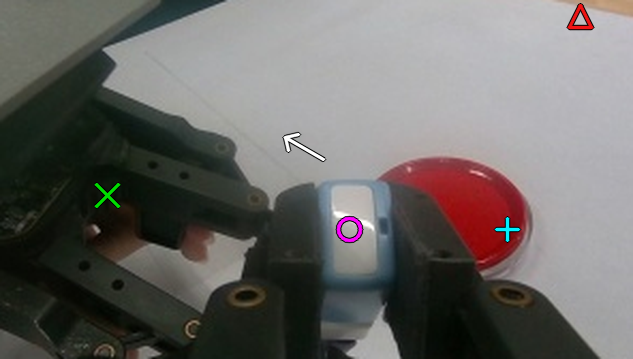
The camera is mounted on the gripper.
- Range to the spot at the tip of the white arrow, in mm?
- 311 millimetres.
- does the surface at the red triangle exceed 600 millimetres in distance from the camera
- No.
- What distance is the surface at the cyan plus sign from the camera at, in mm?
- 210 millimetres.
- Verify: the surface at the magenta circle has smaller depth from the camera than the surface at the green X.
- Yes.
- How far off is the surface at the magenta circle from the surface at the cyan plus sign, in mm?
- 145 millimetres.
